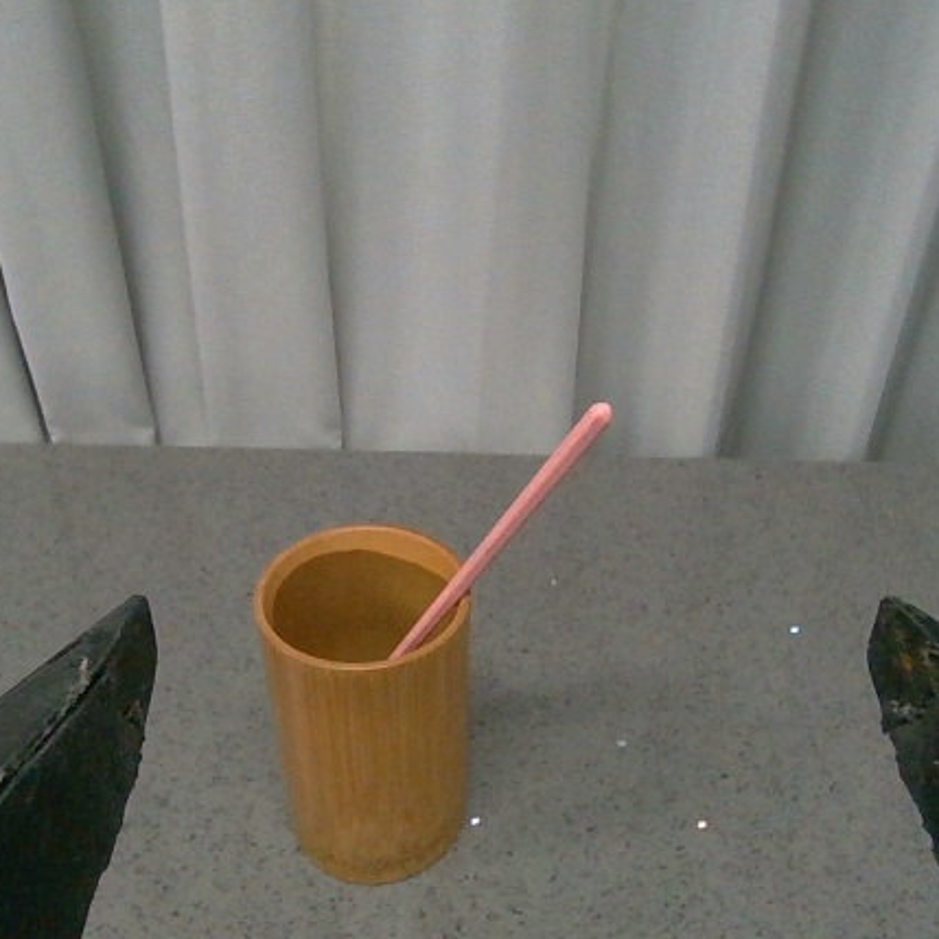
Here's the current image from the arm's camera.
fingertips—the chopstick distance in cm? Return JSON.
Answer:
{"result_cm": 20.2}
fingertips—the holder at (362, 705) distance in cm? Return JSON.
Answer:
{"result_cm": 21.6}
